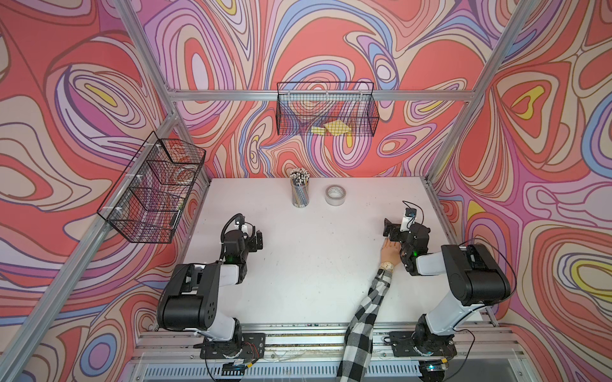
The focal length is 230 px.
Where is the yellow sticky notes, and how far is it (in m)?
(335, 127), 0.932 m
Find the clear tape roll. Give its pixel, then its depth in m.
(334, 194), 1.151 m
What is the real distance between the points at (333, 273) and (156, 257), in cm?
66.4
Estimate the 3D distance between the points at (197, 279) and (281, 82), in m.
0.757
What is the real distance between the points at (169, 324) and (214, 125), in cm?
83.4
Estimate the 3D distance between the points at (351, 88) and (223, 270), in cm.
80.7
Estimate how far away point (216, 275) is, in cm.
49.9
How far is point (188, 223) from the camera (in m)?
1.088
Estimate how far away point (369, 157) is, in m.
1.175
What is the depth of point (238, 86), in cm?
90.6
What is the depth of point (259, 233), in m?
0.881
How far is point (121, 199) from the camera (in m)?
0.653
